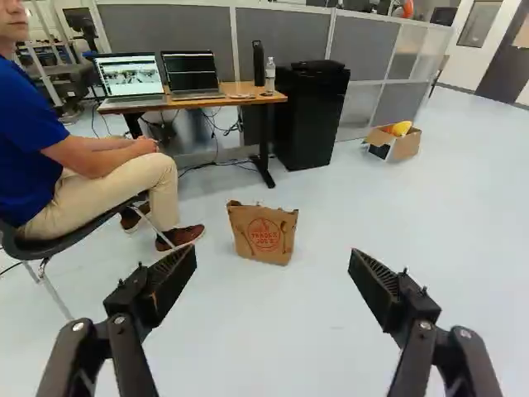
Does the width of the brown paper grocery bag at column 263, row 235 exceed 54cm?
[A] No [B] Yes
[A]
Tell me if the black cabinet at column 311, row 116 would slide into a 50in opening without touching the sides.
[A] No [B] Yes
[B]
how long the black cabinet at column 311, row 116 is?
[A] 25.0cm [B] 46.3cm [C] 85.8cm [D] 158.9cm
[C]
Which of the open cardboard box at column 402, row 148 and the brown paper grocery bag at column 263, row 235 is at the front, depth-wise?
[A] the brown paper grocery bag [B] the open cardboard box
[A]
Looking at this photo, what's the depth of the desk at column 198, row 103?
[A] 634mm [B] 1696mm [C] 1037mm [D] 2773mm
[C]
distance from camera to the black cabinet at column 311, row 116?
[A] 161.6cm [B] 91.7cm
[A]
